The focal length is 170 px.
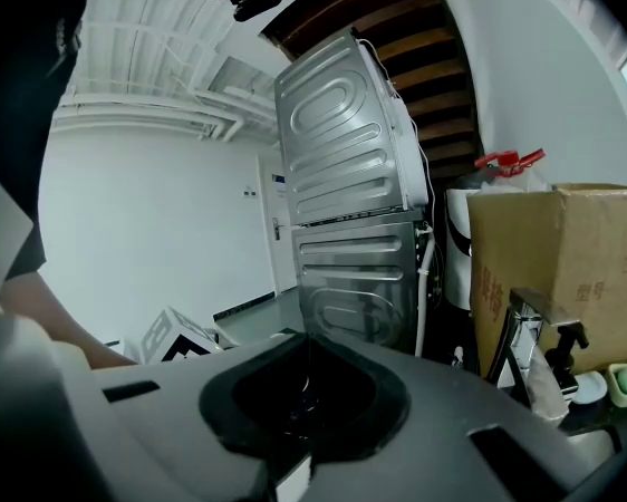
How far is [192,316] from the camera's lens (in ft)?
5.07

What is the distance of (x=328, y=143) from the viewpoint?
550 mm

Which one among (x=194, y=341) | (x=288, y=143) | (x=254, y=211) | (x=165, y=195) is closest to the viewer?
(x=194, y=341)

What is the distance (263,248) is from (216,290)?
0.83 metres

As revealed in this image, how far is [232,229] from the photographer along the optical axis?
6.379ft

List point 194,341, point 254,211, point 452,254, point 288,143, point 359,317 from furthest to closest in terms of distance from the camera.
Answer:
point 254,211, point 452,254, point 288,143, point 359,317, point 194,341

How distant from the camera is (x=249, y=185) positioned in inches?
83.02

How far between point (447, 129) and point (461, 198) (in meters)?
0.96

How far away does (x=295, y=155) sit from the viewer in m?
0.65

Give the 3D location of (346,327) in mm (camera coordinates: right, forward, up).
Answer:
(132, 639, -306)

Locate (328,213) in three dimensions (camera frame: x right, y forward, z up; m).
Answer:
(0.055, 0.607, 0.136)

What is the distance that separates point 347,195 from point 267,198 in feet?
6.62

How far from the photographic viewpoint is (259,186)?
2.23 metres

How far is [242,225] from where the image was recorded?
80.29 inches

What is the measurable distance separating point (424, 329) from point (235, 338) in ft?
5.15

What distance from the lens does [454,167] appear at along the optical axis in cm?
149.9

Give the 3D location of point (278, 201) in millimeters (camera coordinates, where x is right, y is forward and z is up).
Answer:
(-530, 2466, 752)

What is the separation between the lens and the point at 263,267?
2.27 meters

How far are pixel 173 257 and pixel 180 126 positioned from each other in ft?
4.87

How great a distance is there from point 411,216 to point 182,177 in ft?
6.98

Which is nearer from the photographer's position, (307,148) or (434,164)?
(307,148)

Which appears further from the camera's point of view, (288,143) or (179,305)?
(179,305)

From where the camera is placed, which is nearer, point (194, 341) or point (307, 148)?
point (194, 341)
